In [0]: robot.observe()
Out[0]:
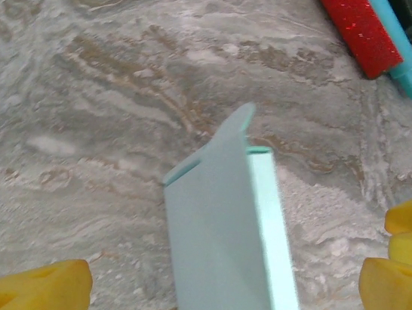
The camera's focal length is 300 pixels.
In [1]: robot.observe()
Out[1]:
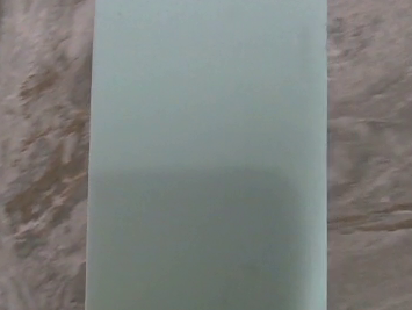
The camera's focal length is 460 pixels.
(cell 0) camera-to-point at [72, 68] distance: 9.9 in
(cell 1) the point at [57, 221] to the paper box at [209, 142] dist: 7.2 in
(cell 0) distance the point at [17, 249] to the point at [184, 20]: 9.5 in
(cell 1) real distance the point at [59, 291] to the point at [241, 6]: 7.9 in
